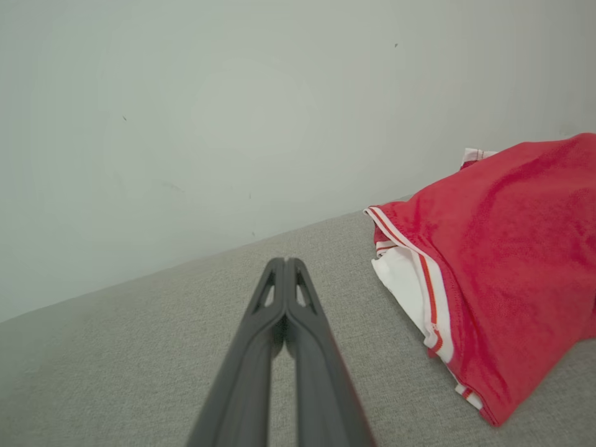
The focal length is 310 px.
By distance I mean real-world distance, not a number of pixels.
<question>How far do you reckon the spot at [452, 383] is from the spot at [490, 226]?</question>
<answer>0.115 m</answer>
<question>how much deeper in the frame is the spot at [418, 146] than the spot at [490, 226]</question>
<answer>0.467 m</answer>
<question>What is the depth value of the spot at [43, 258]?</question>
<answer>0.750 m</answer>
